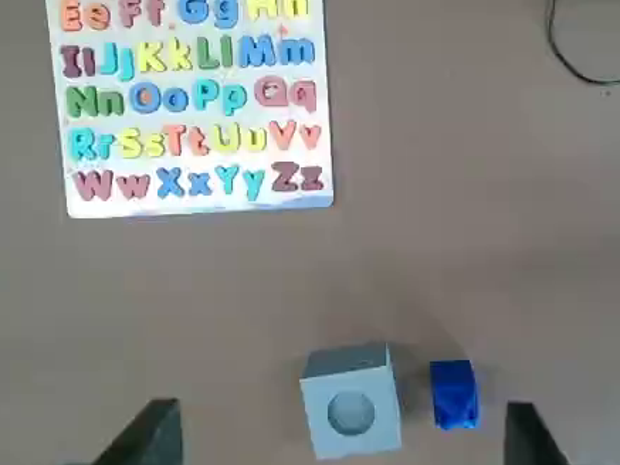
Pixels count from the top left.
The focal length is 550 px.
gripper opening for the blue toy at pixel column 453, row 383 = 4cm.
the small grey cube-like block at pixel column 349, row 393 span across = 9cm.
